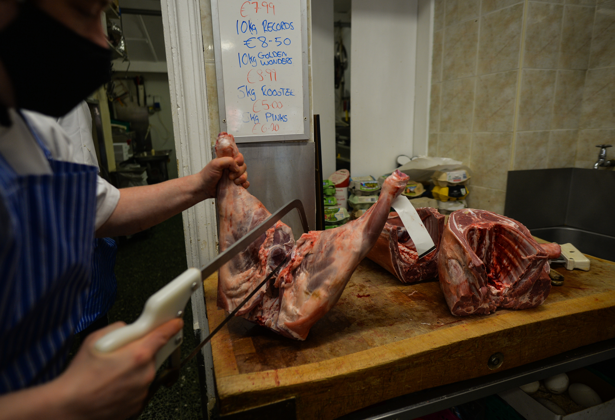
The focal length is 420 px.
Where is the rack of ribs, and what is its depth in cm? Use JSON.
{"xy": [492, 264], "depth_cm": 104.5}
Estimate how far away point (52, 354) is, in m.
0.539
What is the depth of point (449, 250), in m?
0.984
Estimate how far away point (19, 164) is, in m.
0.526
